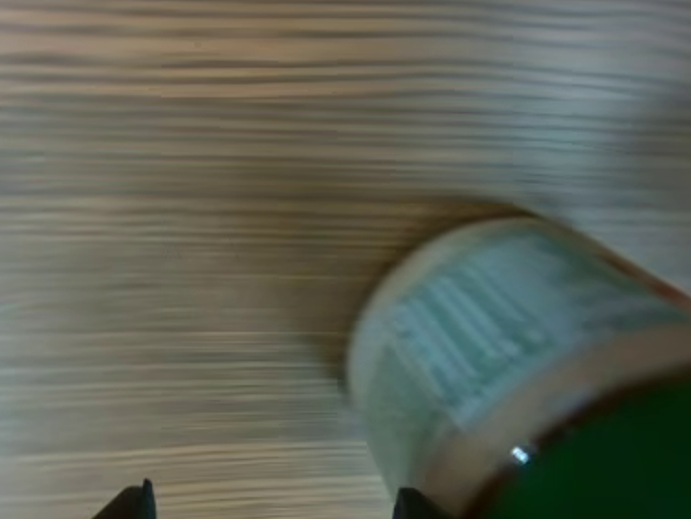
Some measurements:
Q: One statement says the green-lidded jar near column 635, row 453 is right of the image centre; another says it is left. Which should be rejected, the second or the first?
A: the second
Q: Suppose you stand behind the camera facing the same way. Which shoulder, right or left, is the green-lidded jar near column 635, row 453 closer to?
A: right
